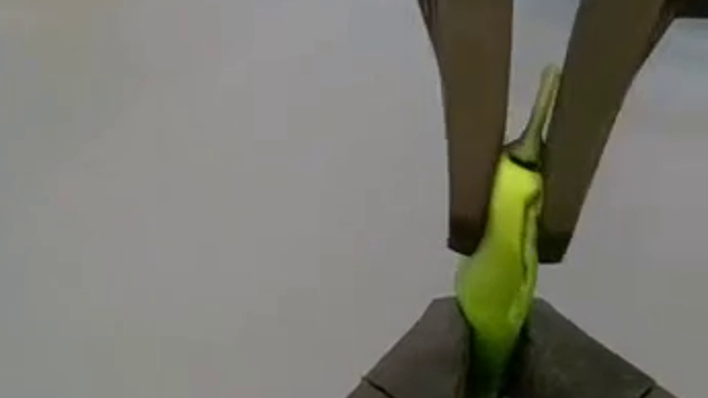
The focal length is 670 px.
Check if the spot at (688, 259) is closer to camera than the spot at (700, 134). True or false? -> true
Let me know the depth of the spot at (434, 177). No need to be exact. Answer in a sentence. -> It's about 35cm away.
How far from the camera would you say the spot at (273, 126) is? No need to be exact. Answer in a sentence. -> Its depth is about 38cm.
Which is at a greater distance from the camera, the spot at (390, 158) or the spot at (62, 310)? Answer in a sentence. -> That would be the spot at (390, 158).
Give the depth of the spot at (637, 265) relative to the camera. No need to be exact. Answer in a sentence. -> The depth is 32cm.
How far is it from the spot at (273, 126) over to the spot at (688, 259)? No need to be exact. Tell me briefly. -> Looks like 23cm.
